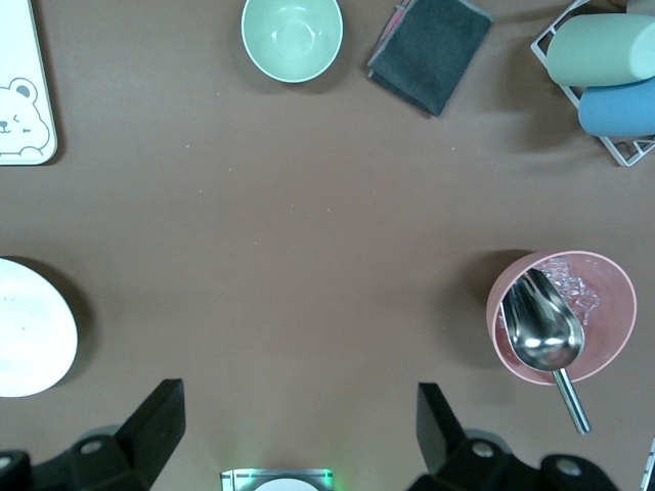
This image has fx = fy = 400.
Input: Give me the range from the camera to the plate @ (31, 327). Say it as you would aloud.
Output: sixty centimetres
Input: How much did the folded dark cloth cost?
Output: Can't tell from the photo.
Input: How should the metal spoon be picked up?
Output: Grip it by the handle and lift it gently so the container doesn't tip.
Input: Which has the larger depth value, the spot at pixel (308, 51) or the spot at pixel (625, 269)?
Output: the spot at pixel (625, 269)
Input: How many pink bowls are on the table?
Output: One
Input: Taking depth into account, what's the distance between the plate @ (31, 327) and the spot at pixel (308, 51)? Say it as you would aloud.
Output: fifty-eight centimetres
